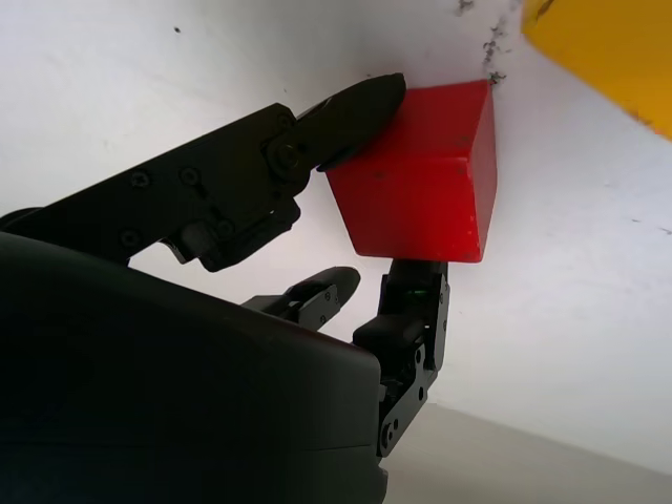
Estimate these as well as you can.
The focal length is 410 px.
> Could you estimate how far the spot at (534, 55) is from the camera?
134 millimeters
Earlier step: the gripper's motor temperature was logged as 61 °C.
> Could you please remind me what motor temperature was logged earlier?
The motor temperature was logged as 61 °C.
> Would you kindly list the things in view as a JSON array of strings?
["black robotic gripper", "red block", "yellow-orange block", "white surface with dark marks"]
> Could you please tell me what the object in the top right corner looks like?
A yellow-orange block, partly out of view
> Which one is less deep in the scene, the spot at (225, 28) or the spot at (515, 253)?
the spot at (225, 28)
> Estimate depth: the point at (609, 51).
77 millimeters
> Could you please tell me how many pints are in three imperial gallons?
24 pints
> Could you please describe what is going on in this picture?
A black robotic gripper with several jointed fingers is reaching around an object on a pale, slightly marked surface. Part of another brightly coloured object is visible at the edge of the view.
